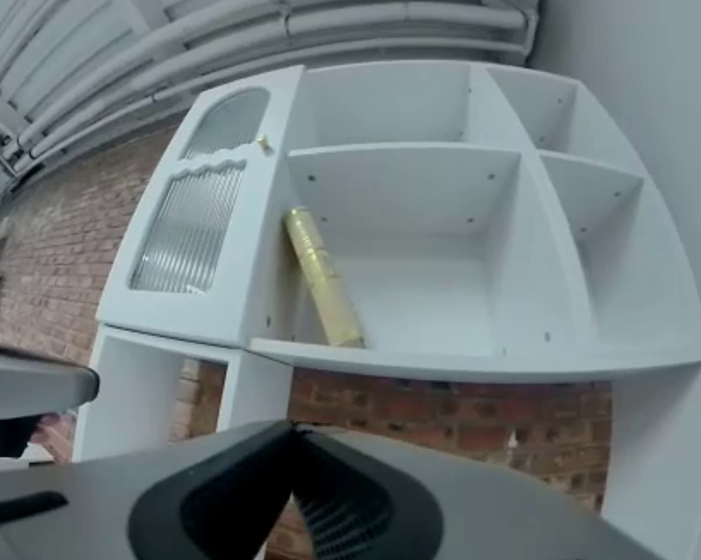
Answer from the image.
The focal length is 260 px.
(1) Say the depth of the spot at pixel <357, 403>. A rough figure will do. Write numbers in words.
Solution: fifty-three centimetres
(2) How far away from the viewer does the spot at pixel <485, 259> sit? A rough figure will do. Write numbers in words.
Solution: fifty-four centimetres
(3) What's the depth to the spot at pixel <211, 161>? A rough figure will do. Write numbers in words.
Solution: forty centimetres
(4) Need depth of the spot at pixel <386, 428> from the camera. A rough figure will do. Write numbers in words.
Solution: fifty-one centimetres
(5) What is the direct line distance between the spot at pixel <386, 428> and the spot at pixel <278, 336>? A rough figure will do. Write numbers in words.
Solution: thirty-three centimetres
